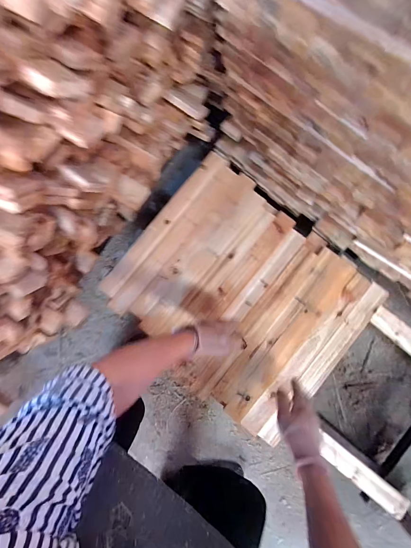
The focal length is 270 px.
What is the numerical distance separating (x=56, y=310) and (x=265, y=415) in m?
0.589

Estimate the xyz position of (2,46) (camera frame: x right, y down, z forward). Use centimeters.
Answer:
(-24.7, -27.7, 32.6)

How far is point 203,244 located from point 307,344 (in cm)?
38.4

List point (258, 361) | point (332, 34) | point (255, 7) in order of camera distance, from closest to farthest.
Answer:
1. point (332, 34)
2. point (255, 7)
3. point (258, 361)

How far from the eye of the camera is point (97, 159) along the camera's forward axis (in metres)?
0.527

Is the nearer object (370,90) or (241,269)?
(370,90)

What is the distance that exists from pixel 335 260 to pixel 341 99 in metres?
0.423

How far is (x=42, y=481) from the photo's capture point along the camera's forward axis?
186 millimetres

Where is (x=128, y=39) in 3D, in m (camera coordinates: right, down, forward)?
(-0.133, -0.404, 0.463)

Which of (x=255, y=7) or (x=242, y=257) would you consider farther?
(x=242, y=257)

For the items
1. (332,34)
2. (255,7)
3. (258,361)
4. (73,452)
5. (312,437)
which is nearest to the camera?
(73,452)

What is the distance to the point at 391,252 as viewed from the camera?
65.4 cm

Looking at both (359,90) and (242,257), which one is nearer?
(359,90)

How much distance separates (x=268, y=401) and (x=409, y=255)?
1.593ft

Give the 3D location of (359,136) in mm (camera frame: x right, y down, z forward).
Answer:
(261, -234, 454)

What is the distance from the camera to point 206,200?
747 mm

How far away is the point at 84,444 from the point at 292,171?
651 mm

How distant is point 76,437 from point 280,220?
0.680 metres

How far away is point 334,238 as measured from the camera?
2.450 ft

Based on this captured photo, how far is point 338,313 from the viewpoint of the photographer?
717 millimetres

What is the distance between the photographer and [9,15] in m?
0.315

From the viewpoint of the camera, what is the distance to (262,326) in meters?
0.716

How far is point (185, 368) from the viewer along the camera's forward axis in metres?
0.710
